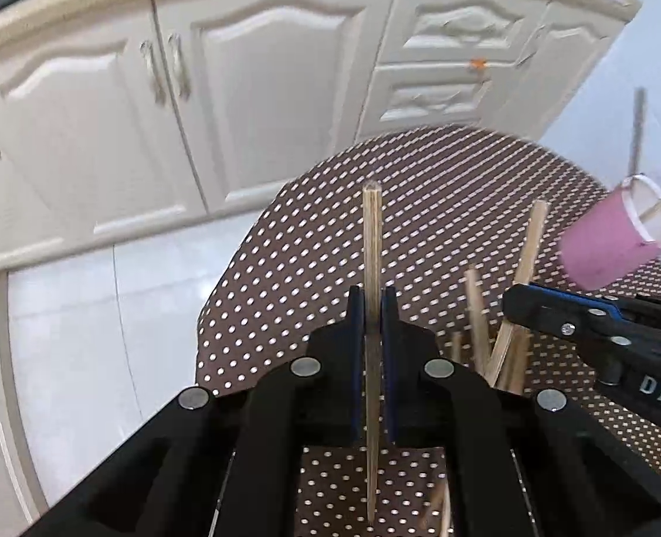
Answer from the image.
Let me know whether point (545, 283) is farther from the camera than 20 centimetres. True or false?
True.

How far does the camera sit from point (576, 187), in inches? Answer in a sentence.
The z-distance from the camera to point (576, 187) is 14.3 inches.

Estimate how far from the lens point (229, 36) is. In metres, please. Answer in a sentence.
The estimated depth of point (229, 36) from the camera is 0.479 metres.

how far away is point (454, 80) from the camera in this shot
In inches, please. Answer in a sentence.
Point (454, 80) sits 29.1 inches from the camera.

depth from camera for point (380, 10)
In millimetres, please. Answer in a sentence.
In camera coordinates, point (380, 10) has a depth of 506 millimetres.

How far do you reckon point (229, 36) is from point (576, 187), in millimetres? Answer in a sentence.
Between point (229, 36) and point (576, 187), the distance is 561 millimetres.

